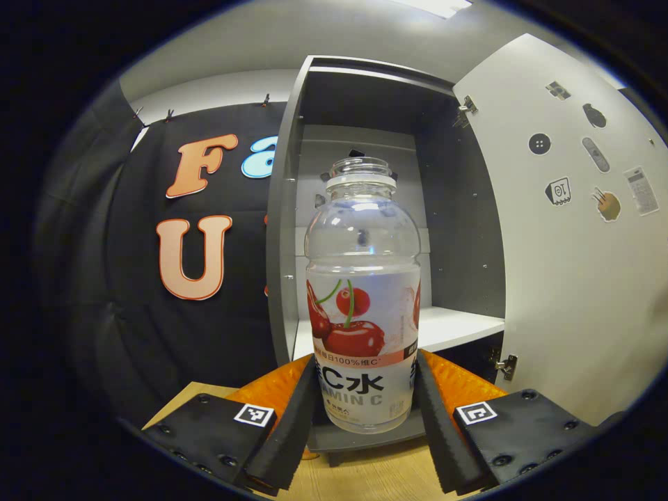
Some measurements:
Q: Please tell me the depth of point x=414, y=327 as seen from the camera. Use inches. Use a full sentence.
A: The range from the camera to point x=414, y=327 is 4.0in.
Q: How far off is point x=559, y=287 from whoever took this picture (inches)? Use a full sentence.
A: The range from the camera to point x=559, y=287 is 7.3in.
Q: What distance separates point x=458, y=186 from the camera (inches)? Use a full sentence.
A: The range from the camera to point x=458, y=186 is 17.5in.
